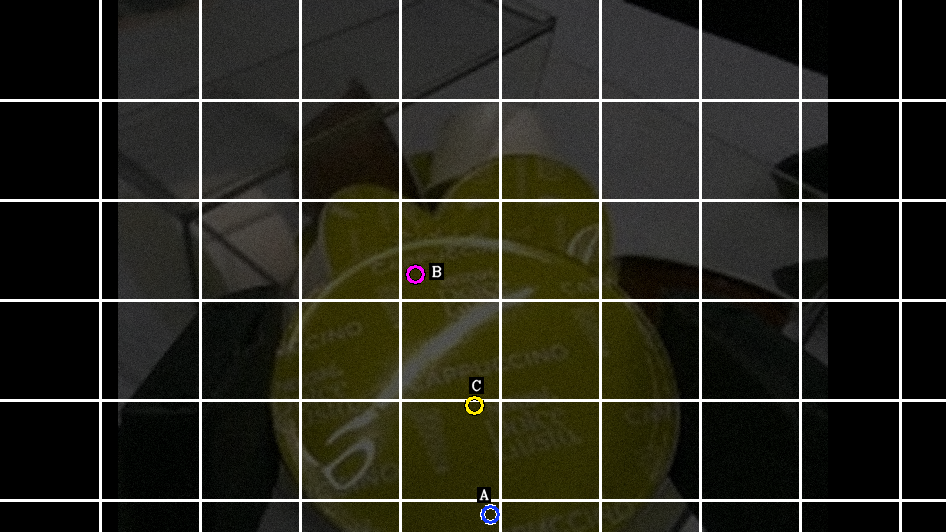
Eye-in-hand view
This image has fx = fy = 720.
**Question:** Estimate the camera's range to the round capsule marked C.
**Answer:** 89 millimeters

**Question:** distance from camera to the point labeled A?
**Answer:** 83 millimeters

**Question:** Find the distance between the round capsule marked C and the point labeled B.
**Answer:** 20 millimeters

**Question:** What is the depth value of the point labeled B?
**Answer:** 97 millimeters

